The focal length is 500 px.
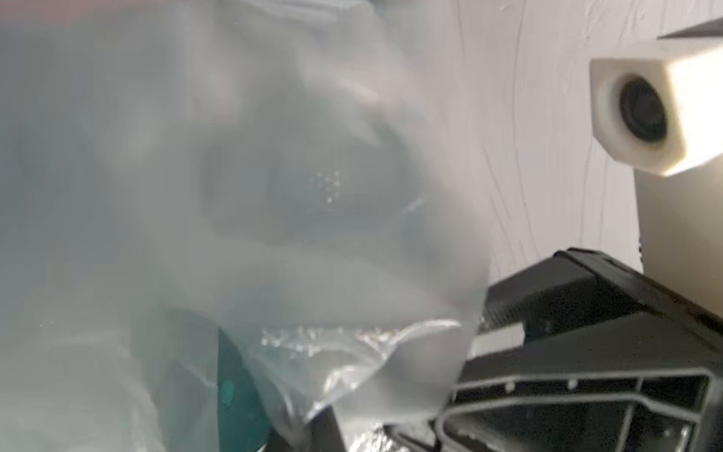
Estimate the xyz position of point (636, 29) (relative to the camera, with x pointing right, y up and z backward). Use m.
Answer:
(0.252, 0.173, -0.476)

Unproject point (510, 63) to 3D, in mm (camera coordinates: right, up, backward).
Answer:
(160, 169, -549)

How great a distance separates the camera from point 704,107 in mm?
133

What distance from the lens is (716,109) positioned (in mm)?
134

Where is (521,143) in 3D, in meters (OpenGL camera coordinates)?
(0.175, 0.090, -0.577)

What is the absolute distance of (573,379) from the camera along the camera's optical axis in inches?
6.22

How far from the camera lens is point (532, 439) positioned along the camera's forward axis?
0.16m

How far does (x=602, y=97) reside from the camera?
149 millimetres

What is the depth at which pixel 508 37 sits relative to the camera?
0.54m

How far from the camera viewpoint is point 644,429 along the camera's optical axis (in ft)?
0.52

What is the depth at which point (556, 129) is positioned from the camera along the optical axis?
0.55 metres

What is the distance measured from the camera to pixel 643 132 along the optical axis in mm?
145

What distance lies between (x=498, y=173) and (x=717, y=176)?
1.521 ft
